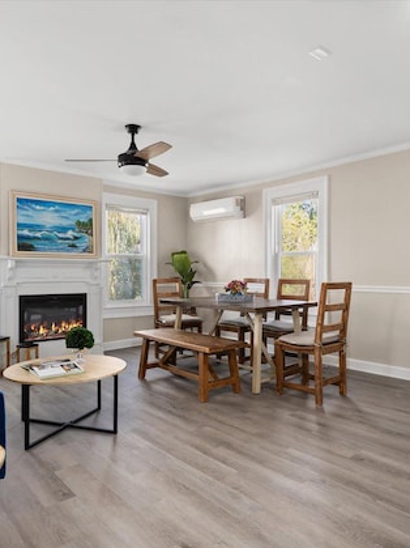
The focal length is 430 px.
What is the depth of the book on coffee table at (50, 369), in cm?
278.9
